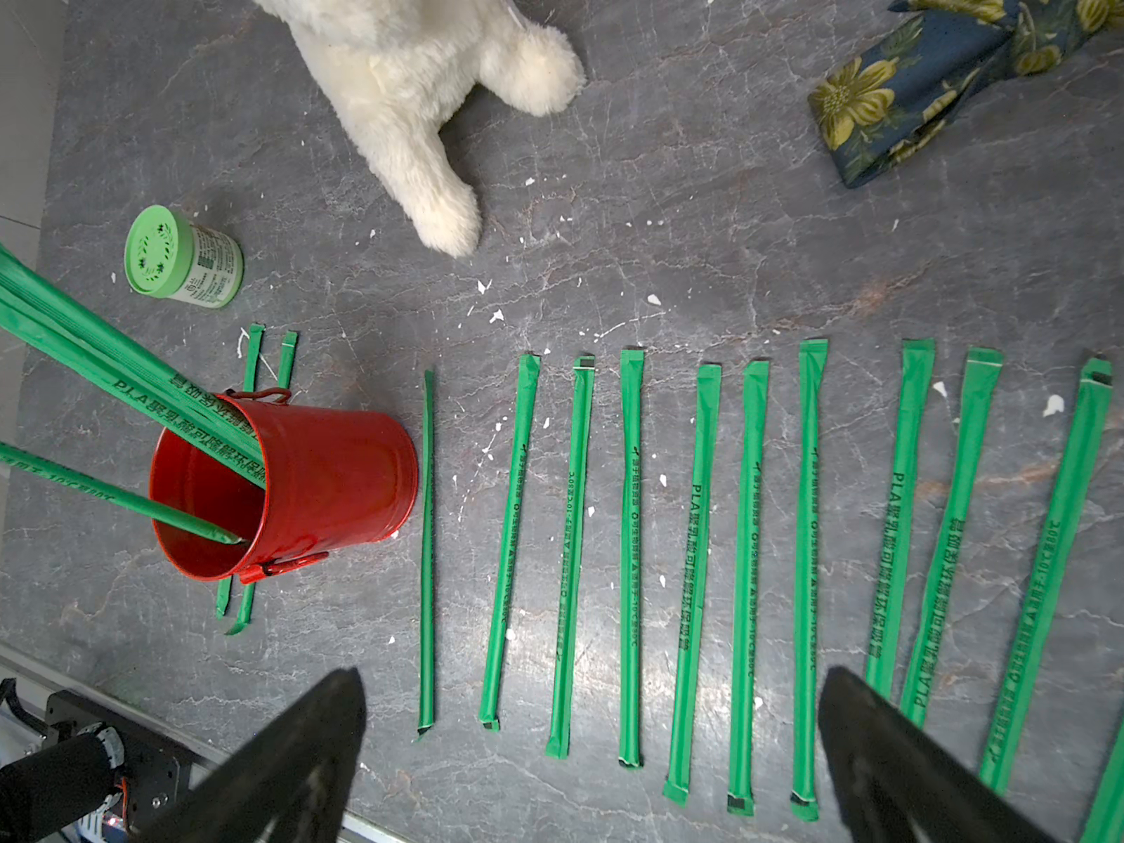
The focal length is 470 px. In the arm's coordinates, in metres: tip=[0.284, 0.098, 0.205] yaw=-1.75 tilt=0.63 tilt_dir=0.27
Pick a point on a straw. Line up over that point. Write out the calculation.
Straw: at (161, 513)
Spot straight below the gripper: (702, 547)
Gap right in the image ≈ -0.262 m
Gap up in the image ≈ 0.019 m
Image right, in the arm's axes = (cos(yaw), sin(yaw)) = (cos(-1.75), sin(-1.75)) = (-0.178, -0.984)
Image up, in the arm's axes = (-sin(yaw), cos(yaw)) = (0.984, -0.178)
Move = gap right × image right + gap up × image up = -0.262 × (-0.178, -0.984) + 0.019 × (0.984, -0.178) = (0.065, 0.254) m
Goal = tip + move = (0.284, 0.098) + (0.065, 0.254) = (0.349, 0.352) m
Distance to move = √(0.065² + 0.254²) = 0.262 m
Lined up before moving (within 0.02 m)? 0.262 ≥ 0.02, so no
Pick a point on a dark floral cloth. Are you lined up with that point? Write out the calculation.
Dark floral cloth: at (887, 100)
Spot straight below the gripper: (702, 547)
Gap right in the image ≈ 0.099 m
Gap up in the image ≈ 0.216 m
Image right, in the arm's axes = (cos(yaw), sin(yaw)) = (cos(-1.75), sin(-1.75)) = (-0.178, -0.984)
Image up, in the arm's axes = (-sin(yaw), cos(yaw)) = (0.984, -0.178)
Move = gap right × image right + gap up × image up = 0.099 × (-0.178, -0.984) + 0.216 × (0.984, -0.178) = (0.195, -0.136) m
Goal = tip + move = (0.284, 0.098) + (0.195, -0.136) = (0.479, -0.038) m
Distance to move = √(0.195² + (-0.136)²) = 0.238 m
Lined up (within 0.02 m)? 0.238 ≥ 0.02, so no
